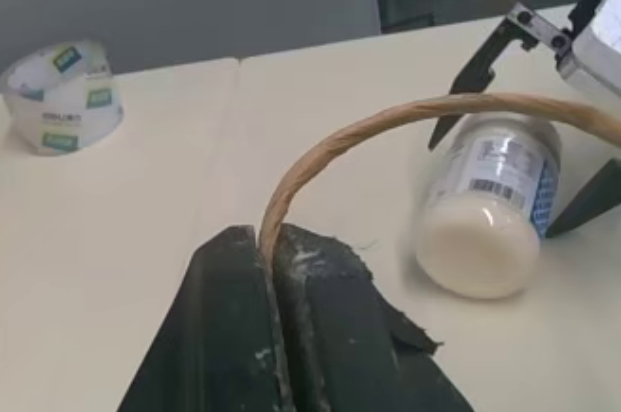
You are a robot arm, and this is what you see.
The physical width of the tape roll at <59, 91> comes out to 8.4cm.
